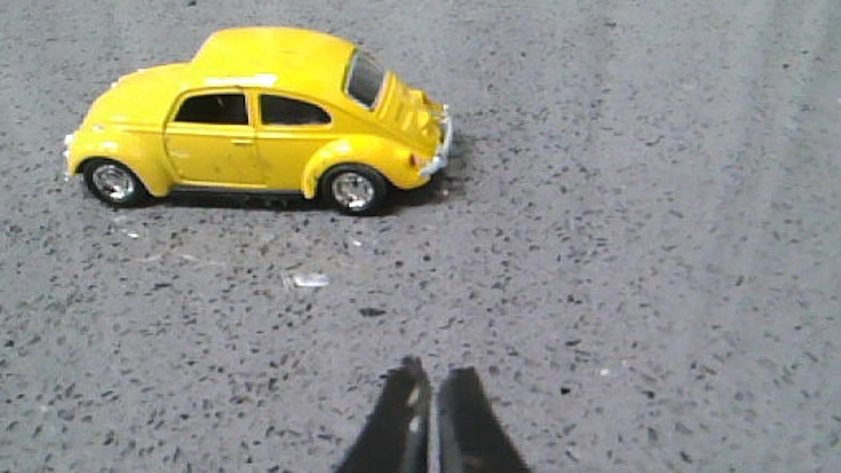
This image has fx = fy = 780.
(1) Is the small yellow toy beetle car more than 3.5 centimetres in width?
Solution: yes
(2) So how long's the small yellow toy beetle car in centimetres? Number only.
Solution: 10.5
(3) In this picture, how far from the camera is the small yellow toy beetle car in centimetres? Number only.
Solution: 21.0
